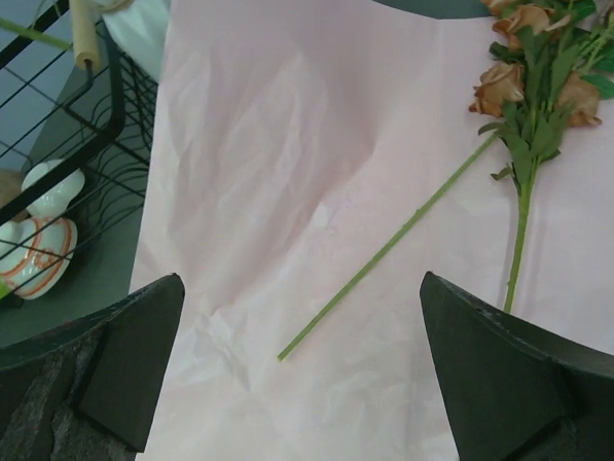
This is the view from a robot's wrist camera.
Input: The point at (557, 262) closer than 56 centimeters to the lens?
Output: Yes.
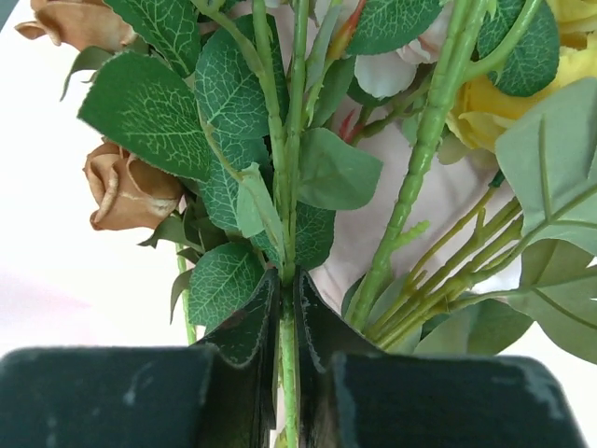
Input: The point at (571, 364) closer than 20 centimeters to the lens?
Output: Yes.
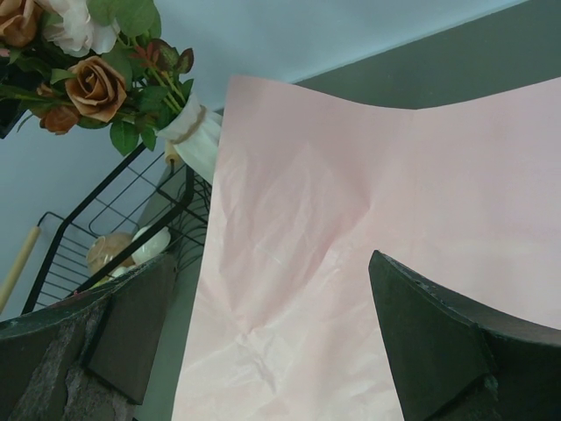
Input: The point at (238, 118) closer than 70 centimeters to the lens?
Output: Yes.
